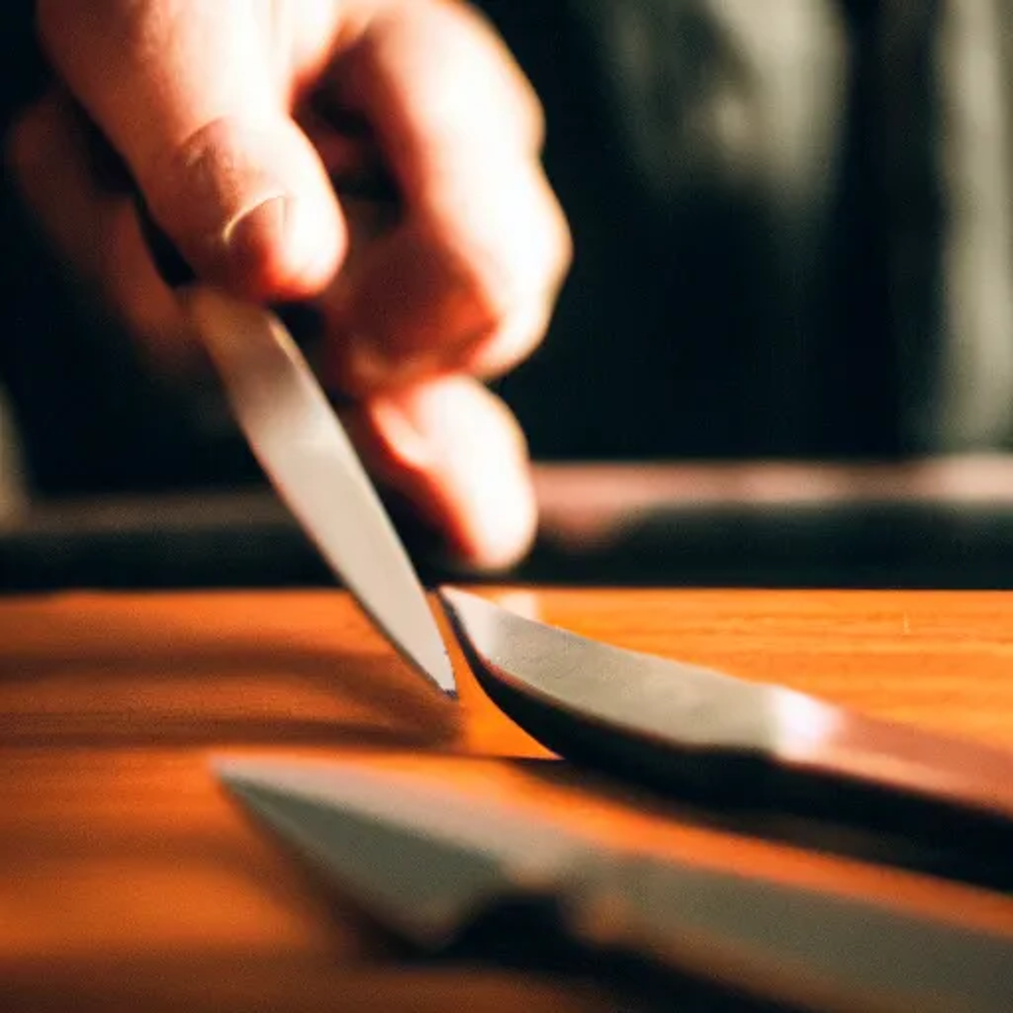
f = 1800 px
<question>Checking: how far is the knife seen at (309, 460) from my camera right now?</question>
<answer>32.5 cm, roughly.</answer>
